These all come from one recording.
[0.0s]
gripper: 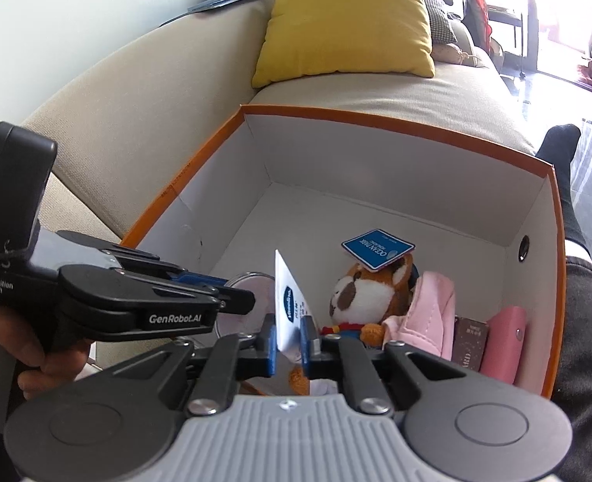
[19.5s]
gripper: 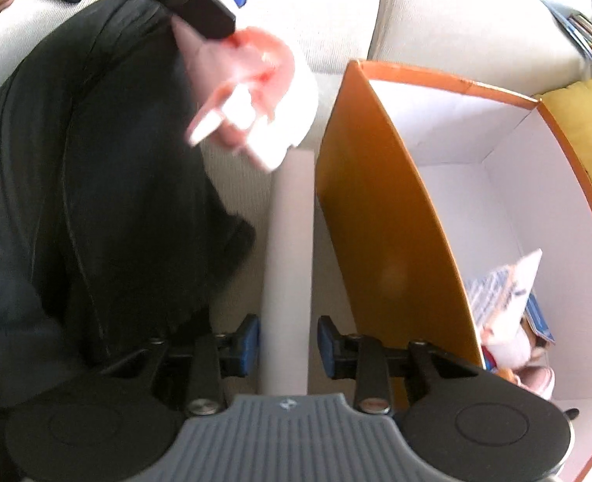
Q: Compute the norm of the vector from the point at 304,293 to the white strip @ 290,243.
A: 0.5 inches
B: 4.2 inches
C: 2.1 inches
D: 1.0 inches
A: D
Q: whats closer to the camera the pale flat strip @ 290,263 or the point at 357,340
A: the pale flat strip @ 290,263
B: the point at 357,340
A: B
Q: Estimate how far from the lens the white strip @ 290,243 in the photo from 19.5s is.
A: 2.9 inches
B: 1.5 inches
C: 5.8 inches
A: C
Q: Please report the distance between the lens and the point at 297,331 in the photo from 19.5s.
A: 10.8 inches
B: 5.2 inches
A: B
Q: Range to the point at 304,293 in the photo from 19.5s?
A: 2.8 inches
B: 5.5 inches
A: B
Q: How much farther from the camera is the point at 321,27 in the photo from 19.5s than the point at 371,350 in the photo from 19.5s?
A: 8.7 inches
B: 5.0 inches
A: A
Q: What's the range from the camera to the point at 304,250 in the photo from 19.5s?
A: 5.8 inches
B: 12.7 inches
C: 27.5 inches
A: A
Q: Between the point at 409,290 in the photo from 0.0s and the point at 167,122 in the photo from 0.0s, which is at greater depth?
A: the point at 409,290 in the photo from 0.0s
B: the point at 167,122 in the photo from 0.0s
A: B
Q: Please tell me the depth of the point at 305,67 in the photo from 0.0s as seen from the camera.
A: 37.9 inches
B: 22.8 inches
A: B
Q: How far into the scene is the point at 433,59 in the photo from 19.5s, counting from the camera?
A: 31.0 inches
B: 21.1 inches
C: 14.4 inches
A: C
